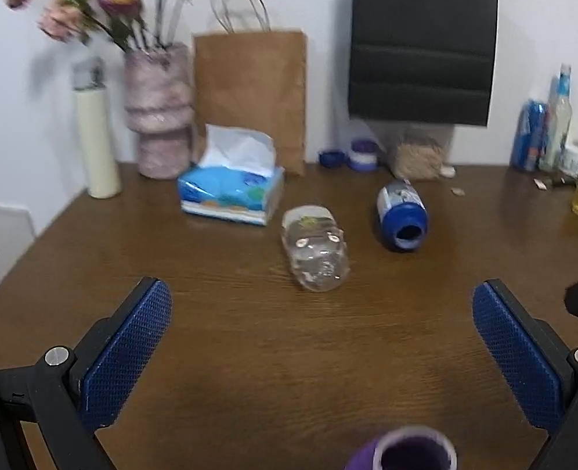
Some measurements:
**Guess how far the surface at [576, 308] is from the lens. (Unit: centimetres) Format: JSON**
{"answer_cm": 13.9}

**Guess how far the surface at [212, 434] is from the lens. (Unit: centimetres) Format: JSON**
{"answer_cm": 24.5}

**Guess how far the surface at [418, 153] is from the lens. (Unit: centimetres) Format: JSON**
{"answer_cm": 61.1}

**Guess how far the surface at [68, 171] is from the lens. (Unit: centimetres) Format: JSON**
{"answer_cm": 73.2}

